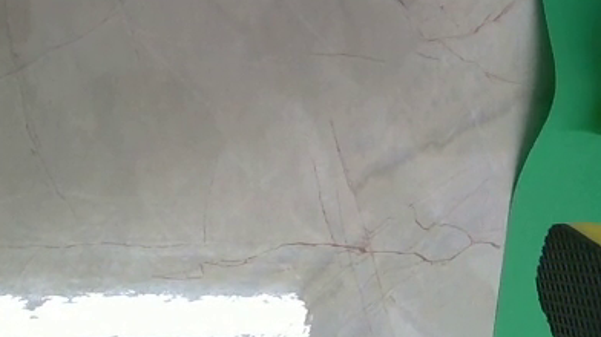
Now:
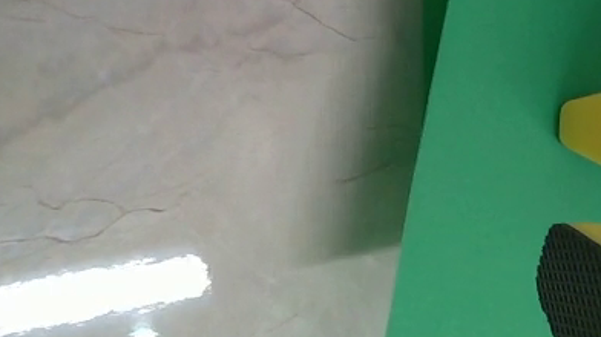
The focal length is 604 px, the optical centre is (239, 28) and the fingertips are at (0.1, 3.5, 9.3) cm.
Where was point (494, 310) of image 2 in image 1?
out of view
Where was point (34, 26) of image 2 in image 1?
[433, 64]
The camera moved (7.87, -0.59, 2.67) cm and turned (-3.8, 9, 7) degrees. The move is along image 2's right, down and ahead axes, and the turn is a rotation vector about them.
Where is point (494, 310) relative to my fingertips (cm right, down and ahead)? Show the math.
Match in image 1: out of view, so can't triangulate
Depth by eye ≈ 18.9 cm
Right of the camera = (x - centre x) * depth / focal length = (494 - 239) * 18.9 / 604 = 8.0 cm
Down from the camera = (y - centre y) * depth / focal length = (310 - 28) * 18.9 / 604 = 8.8 cm
From the fingertips = (right, down, depth) - fingertips = (8.0, 8.8, 18.9) - (0.1, 3.5, 9.3) = (7.9, 5.3, 9.6) cm
Would the fingertips close on that exact spot? no
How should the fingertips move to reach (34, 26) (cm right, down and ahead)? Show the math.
Match in image 1: (433, 64)
Lens distortion: small
With the camera's turn undone = (433, 64) rotated by (3.8, -9, -7) degrees = (333, 6)
Shift in x = 333 - 34 = 299 px
Pixels from centre = 333 - 239 = 94 px
Depth = (focal length * move right - pixels from centre * move ahead) / shift = (604 * 7.87 - 94 * 2.67) / 299 = (4753.48 - 250.98) / 299 = 4502.5 / 299 = 15.1 cm
Right of the camera = (x - centre x) * depth / focal length = (34 - 239) * 15.1 / 604 = -5.1 cm
Down from the camera = (y - centre y) * depth / focal length = (26 - 28) * 15.1 / 604 = 0.0 cm
From the fingertips = (right, down, depth) - fingertips = (-5.1, 0.0, 15.1) - (0.1, 3.5, 9.3) = (-5.2, -3.5, 5.8) cm
Would the fingertips close on that exact spot? no
